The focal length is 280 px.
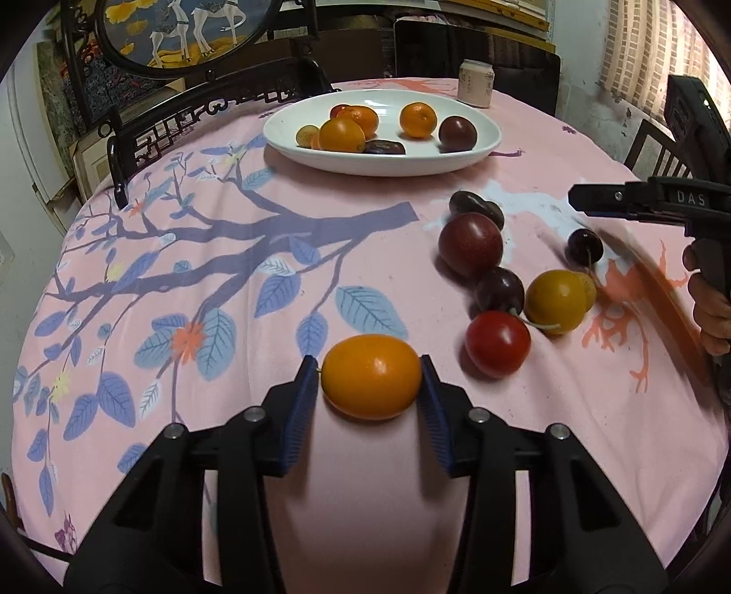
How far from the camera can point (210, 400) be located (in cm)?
11.6

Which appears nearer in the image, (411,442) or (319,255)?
(411,442)

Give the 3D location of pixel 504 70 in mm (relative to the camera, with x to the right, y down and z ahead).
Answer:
(951, -1507, 1304)

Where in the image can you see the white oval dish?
[474,150]

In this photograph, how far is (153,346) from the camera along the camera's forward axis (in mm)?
134

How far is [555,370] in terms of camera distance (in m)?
0.120

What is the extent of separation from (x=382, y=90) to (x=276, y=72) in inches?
7.45

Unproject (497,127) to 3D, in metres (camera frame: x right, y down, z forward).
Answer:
(0.143, -0.176, 0.244)

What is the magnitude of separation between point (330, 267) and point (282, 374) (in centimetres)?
7.1

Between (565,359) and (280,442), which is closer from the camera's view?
(280,442)

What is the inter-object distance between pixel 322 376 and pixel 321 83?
479 mm

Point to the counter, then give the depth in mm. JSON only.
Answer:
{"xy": [320, 273], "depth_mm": 165}

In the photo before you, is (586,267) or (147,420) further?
(586,267)

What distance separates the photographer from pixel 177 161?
0.288 m

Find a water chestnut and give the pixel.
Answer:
(474,208)

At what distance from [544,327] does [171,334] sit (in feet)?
0.691

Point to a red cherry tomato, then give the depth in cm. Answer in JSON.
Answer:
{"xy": [498, 343], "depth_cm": 10.9}

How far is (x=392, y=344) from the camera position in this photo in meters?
0.110

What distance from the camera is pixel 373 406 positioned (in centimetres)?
10.0

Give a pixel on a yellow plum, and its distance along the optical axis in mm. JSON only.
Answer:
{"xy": [556, 301], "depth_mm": 118}

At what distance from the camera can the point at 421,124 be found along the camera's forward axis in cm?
25.0

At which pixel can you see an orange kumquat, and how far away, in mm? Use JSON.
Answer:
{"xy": [370, 383], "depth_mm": 100}

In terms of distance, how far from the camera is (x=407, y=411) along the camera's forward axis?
116mm
